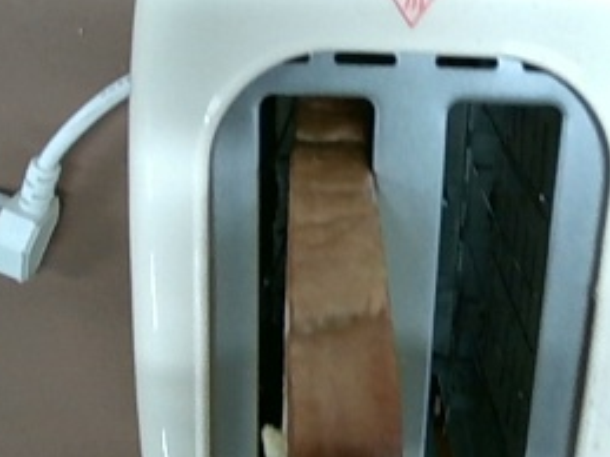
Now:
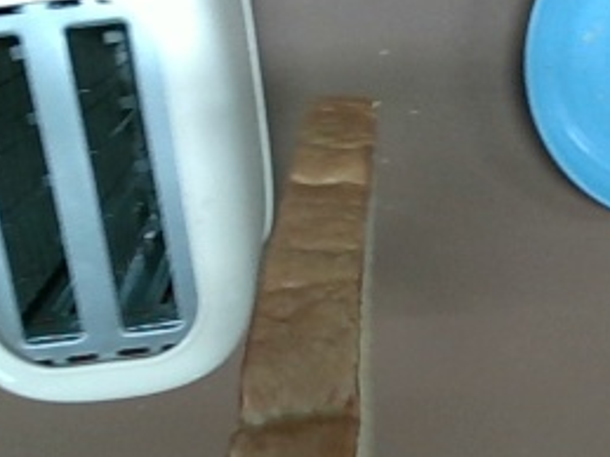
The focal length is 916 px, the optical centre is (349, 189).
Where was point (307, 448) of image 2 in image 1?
moved
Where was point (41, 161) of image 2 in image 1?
hidden
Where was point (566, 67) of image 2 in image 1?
out of view
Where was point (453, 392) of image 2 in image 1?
out of view
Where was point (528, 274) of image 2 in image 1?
out of view
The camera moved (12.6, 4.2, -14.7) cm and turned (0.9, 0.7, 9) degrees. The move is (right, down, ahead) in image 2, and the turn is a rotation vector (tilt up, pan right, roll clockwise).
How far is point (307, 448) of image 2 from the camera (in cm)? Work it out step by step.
Match in image 1: it moved, so can't triangulate
Depth by eye ≈ 13.5 cm
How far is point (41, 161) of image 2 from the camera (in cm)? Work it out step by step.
Match in image 1: hidden, so can't triangulate
Depth by eye ≈ 40.0 cm
